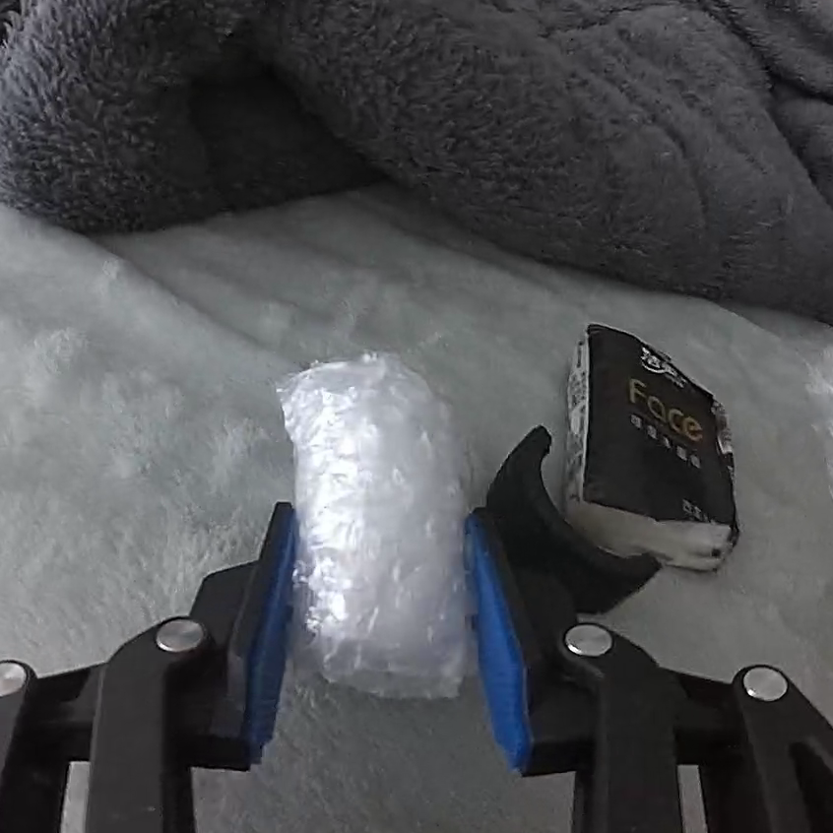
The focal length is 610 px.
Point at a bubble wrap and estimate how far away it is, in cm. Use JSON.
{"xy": [377, 448], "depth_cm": 11.3}
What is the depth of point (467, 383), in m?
0.181
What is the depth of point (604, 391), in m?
0.168
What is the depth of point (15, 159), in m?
0.146
